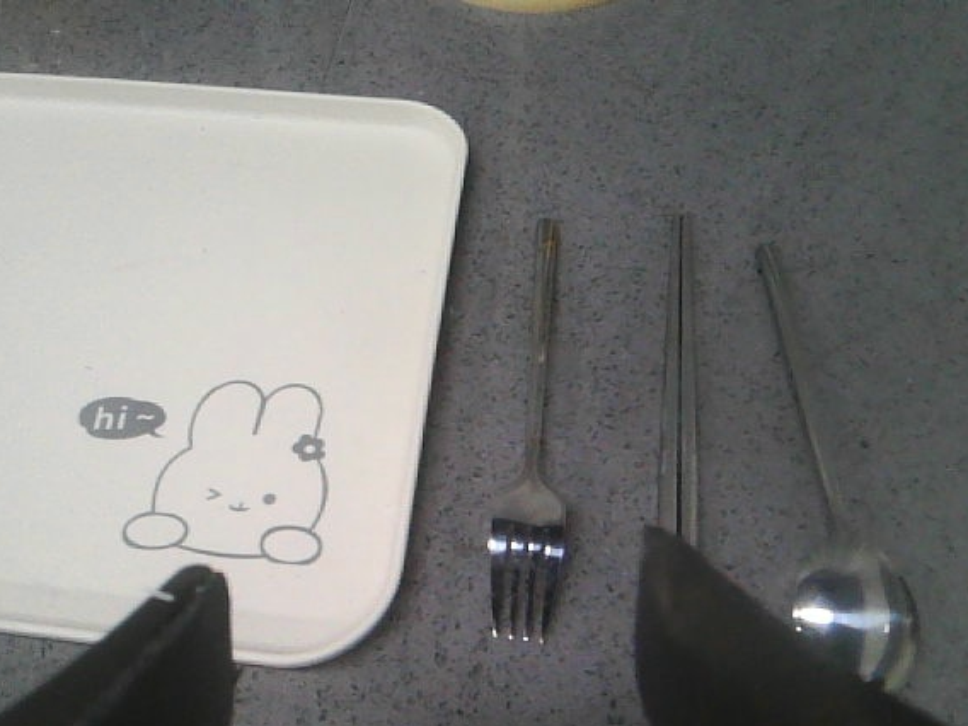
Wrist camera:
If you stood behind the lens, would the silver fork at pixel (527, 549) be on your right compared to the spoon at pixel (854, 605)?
No
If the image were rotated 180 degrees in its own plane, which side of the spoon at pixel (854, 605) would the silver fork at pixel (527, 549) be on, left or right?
Right
